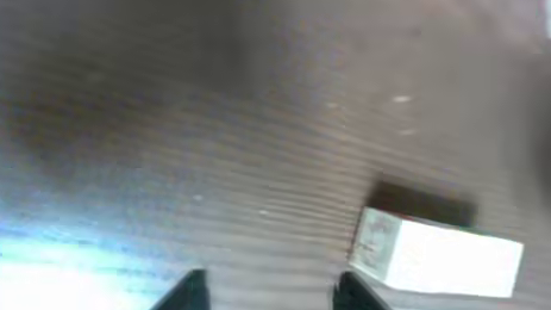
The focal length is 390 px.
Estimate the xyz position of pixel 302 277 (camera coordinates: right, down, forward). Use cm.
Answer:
(1.3, 5.9, 18.6)

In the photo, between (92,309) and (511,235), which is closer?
(92,309)

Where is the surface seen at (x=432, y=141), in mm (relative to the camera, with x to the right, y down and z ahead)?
(88, -8, 217)

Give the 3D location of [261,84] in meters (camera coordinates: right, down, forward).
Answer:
(-0.006, -0.030, 0.165)

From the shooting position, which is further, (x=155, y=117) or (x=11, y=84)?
(x=155, y=117)

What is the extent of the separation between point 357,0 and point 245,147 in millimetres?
89

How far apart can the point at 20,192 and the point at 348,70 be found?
14.3cm

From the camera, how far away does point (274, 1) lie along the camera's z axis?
164mm

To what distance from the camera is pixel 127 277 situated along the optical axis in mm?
147

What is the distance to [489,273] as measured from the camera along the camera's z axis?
0.204 m

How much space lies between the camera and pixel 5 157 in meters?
0.125

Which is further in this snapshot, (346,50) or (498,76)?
(498,76)

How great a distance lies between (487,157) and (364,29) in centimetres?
12.2

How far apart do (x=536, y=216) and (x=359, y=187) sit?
0.166m

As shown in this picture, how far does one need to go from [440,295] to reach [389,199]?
79mm

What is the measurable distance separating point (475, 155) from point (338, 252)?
4.37 inches

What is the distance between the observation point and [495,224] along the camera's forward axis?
254 mm

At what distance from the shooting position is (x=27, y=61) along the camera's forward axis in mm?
125

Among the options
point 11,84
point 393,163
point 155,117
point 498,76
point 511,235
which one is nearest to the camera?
point 11,84

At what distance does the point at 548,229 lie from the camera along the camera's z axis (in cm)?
28.5

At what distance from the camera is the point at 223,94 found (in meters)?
0.157

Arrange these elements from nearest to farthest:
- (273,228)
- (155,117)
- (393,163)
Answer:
1. (155,117)
2. (273,228)
3. (393,163)

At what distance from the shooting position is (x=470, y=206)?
0.239m
